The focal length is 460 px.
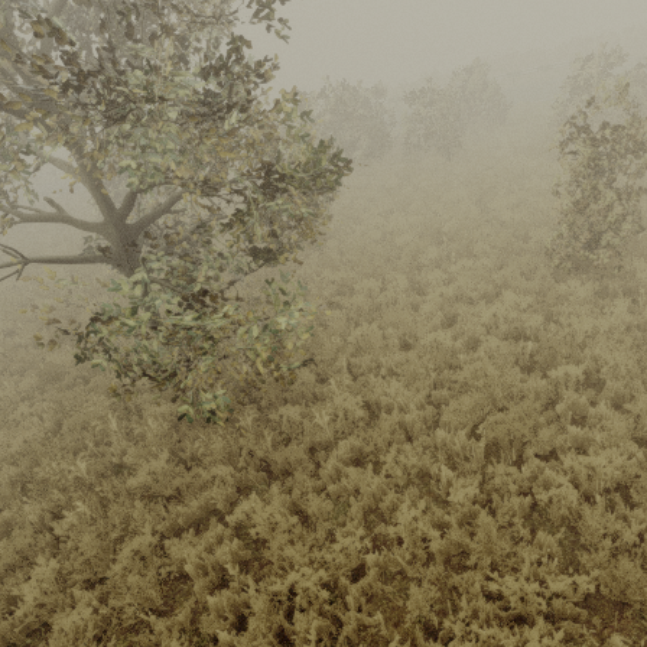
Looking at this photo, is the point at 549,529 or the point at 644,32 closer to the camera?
the point at 549,529

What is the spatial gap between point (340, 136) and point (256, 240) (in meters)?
15.8

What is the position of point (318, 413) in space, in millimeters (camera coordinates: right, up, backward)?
(-39, -1294, -6544)

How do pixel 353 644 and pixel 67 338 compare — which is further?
pixel 67 338

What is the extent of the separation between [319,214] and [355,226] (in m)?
8.50

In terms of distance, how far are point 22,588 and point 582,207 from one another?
9573 mm

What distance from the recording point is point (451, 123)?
18.2 m

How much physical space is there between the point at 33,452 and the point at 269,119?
669 cm

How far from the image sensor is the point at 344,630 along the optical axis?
4.18 meters

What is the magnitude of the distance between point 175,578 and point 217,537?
0.65 m

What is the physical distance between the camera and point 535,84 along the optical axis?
29094 mm

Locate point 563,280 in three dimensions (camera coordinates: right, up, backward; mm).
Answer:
(4832, 849, -8794)

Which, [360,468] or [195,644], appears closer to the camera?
[195,644]

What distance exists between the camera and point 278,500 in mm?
5594

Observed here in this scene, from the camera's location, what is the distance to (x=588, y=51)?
33.9 metres

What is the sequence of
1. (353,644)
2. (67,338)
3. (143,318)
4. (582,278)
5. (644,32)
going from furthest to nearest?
(644,32), (67,338), (582,278), (143,318), (353,644)

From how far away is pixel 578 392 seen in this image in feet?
20.7

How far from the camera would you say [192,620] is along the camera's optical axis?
5.10 m

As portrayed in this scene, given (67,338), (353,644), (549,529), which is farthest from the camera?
(67,338)

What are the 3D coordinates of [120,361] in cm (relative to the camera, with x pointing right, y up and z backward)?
(-267, -54, -656)

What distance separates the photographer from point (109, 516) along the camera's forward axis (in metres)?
6.57

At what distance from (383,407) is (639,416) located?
3.53 metres

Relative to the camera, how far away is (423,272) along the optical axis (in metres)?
10.0
